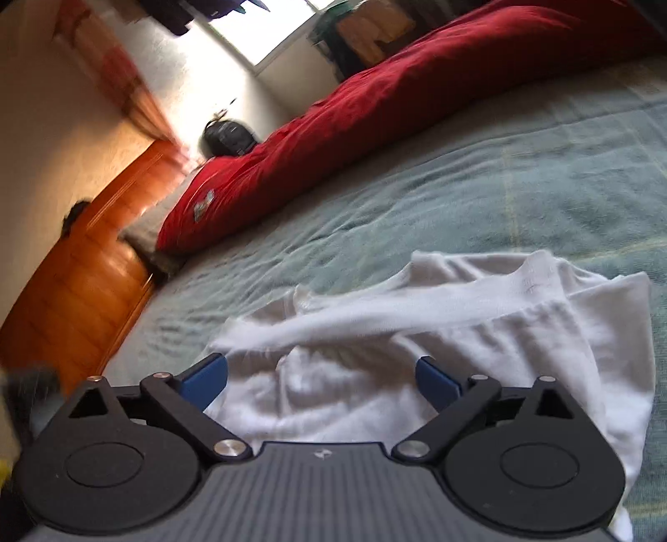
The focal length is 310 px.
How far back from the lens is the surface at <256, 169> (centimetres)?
74.8 cm.
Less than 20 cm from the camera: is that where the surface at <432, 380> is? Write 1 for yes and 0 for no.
1
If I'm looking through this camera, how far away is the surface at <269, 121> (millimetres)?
Approximately 2394 mm.
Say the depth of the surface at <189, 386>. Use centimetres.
About 10.0 cm from the camera.
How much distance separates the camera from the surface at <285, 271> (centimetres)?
Close to 44.8 cm.
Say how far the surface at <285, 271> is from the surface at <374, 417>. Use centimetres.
I'd say 30.1 cm.
